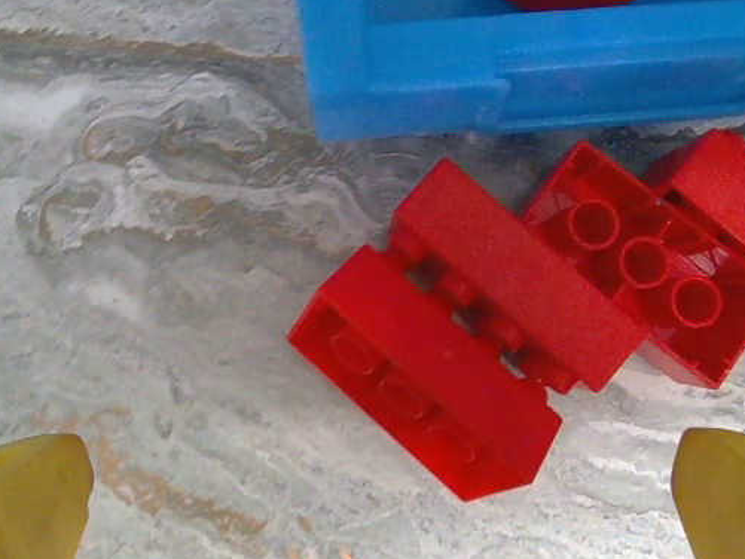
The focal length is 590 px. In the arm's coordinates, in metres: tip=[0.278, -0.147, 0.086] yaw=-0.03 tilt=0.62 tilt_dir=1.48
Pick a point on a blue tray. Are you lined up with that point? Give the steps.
Blue tray: pixel (556, 76)
Spot straight below the gripper: (369, 422)
Offset right in the image ≈ 0.040 m
Offset up in the image ≈ 0.075 m
Image right, in the arm's axes = (cos(yaw), sin(yaw)) = (cos(-0.03), sin(-0.03)) = (1.000, -0.030)
Image up, in the arm's axes = (-sin(yaw), cos(yaw)) = (0.030, 1.000)
Move = offset right · image right + offset up · image up = 0.040 · (1.000, -0.030) + 0.075 · (0.030, 1.000) = (0.042, 0.074) m
New position = tip + move = (0.278, -0.147) + (0.042, 0.074) = (0.320, -0.073) m
Distance to move = √(0.042² + 0.074²) = 0.085 m
Lined up (within 0.02 m)? 0.085 ≥ 0.02, so no
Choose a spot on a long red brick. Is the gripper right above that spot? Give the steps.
Long red brick: pixel (415, 396)
Spot straight below the gripper: (369, 422)
Offset right in the image ≈ 0.011 m
Offset up in the image ≈ 0.007 m
Image right, in the arm's axes = (cos(yaw), sin(yaw)) = (cos(-0.03), sin(-0.03)) = (1.000, -0.030)
Image up, in the arm's axes = (-sin(yaw), cos(yaw)) = (0.030, 1.000)
Move = offset right · image right + offset up · image up = 0.011 · (1.000, -0.030) + 0.007 · (0.030, 1.000) = (0.011, 0.007) m
New position = tip + move = (0.278, -0.147) + (0.011, 0.007) = (0.289, -0.140) m
Distance to move = √(0.011² + 0.007²) = 0.013 m
Lined up (within 0.02 m)? 0.013 < 0.02, so yes
